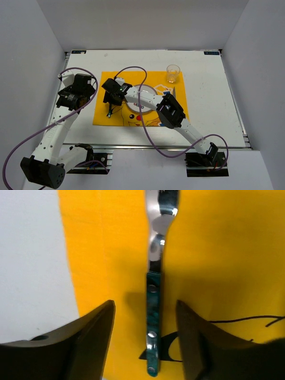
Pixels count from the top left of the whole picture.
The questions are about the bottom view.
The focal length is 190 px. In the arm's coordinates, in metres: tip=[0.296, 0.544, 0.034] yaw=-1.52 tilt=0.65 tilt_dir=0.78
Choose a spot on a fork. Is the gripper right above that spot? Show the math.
Fork: at (155, 286)
Spot straight below the gripper: (146, 304)
Offset right in the picture ≈ 0.008 m
Offset up in the picture ≈ 0.018 m
Picture right, in the arm's axes = (cos(yaw), sin(yaw)) = (cos(-1.52), sin(-1.52)) = (0.051, -0.999)
Picture up, in the arm's axes = (-sin(yaw), cos(yaw)) = (0.999, 0.051)
Move = offset right · picture right + offset up · picture up = 0.008 · (0.051, -0.999) + 0.018 · (0.999, 0.051) = (0.018, -0.007) m
Goal = tip + move = (0.296, 0.544) + (0.018, -0.007) = (0.314, 0.537) m
Distance to move = √(0.018² + (-0.007)²) = 0.019 m
Lined up (within 0.02 m)? 0.019 < 0.02, so yes
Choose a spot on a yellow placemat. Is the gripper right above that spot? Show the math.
Yellow placemat: at (229, 239)
Spot straight below the gripper: (146, 304)
Offset right in the picture ≈ 0.054 m
Offset up in the picture ≈ 0.056 m
Picture right, in the arm's axes = (cos(yaw), sin(yaw)) = (cos(-1.52), sin(-1.52)) = (0.051, -0.999)
Picture up, in the arm's axes = (-sin(yaw), cos(yaw)) = (0.999, 0.051)
Move = offset right · picture right + offset up · picture up = 0.054 · (0.051, -0.999) + 0.056 · (0.999, 0.051) = (0.059, -0.051) m
Goal = tip + move = (0.296, 0.544) + (0.059, -0.051) = (0.355, 0.493) m
Distance to move = √(0.059² + (-0.051)²) = 0.078 m
Lined up (within 0.02 m)? 0.078 ≥ 0.02, so no
